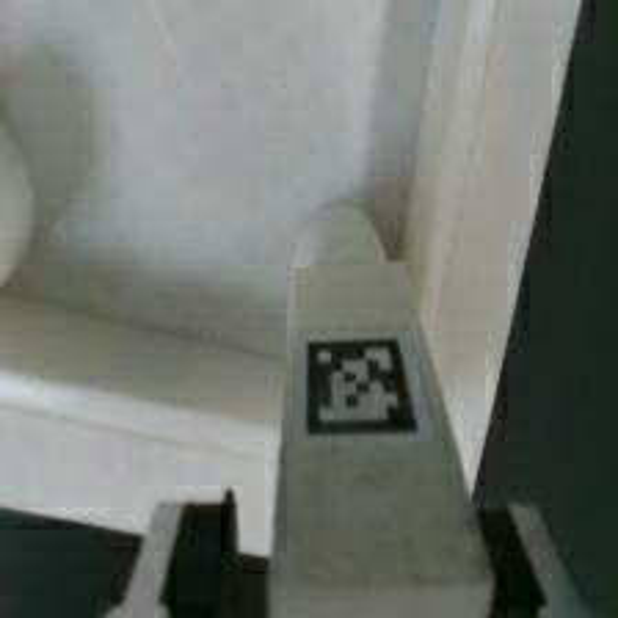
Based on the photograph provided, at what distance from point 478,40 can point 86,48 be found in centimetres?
11.0

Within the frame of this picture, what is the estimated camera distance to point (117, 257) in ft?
0.47

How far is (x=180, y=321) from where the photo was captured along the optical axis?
0.15 m

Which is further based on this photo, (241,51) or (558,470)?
(558,470)

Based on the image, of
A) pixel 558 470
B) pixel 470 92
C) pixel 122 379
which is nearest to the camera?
pixel 470 92

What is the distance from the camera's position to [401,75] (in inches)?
5.28

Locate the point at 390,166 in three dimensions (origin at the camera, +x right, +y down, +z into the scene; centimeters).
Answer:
(2.5, -2.5, 14.1)

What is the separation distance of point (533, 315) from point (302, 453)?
0.389 ft

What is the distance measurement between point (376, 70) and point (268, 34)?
33 millimetres

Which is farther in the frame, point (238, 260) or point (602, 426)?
point (602, 426)

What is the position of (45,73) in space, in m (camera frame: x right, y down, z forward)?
(-0.080, -0.039, 0.131)

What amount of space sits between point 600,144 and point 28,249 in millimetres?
188

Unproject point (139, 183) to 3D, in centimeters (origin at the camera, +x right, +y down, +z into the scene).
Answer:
(-5.6, -2.2, 13.9)

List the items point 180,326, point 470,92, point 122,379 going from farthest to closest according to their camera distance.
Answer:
1. point 180,326
2. point 122,379
3. point 470,92

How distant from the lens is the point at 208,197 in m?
0.14

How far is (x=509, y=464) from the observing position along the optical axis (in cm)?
17.1

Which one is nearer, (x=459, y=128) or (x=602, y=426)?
(x=459, y=128)

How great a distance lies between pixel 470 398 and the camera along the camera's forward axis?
130mm

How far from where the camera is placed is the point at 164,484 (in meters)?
0.13

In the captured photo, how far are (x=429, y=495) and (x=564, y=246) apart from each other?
0.376 ft

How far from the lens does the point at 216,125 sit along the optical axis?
0.446 ft

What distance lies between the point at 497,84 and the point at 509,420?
0.08 m

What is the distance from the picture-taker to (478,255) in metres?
0.12
